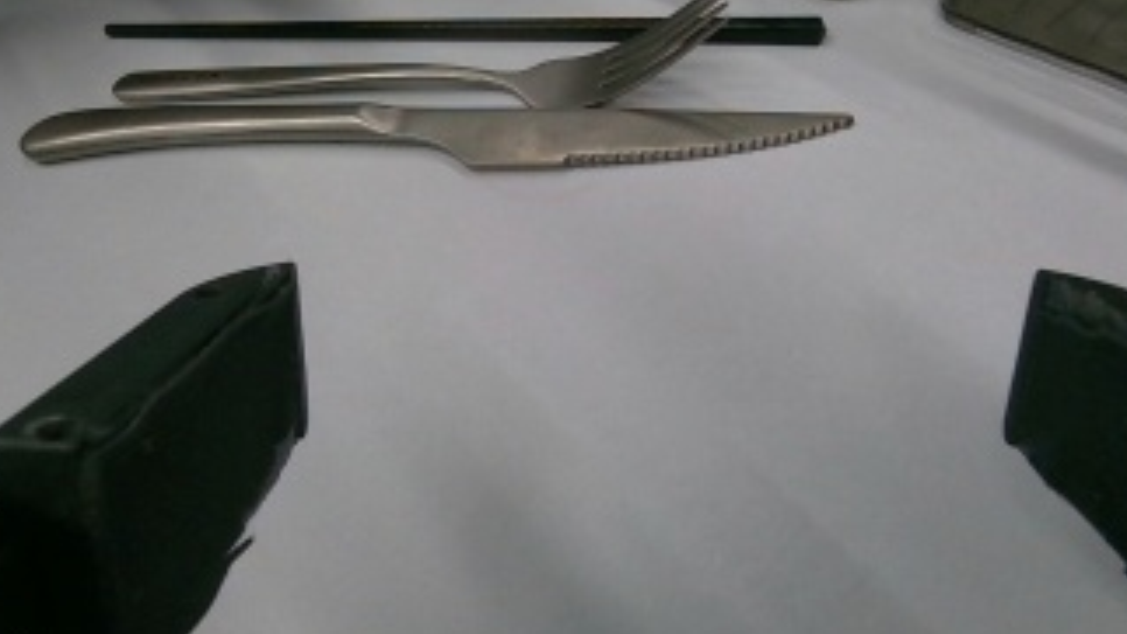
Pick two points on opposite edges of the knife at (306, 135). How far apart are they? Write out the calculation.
Physical size ~ 21.6 cm
Endpoints: (29, 132), (792, 143)
Size in pixels = sqrt((792 - 29)**2 + (143 - 132)**2) = 763 px
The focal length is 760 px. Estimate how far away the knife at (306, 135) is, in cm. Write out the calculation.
Distance from the camera = focal length * physical size / size in pixels = 760 * 21.6 / 763 = 21.5 cm
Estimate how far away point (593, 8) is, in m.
0.235
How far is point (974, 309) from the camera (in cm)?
14.9
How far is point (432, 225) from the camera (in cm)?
18.4
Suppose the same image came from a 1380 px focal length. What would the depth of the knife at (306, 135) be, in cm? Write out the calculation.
Distance from the camera = focal length * physical size / size in pixels = 1380 * 21.6 / 763 = 39.1 cm
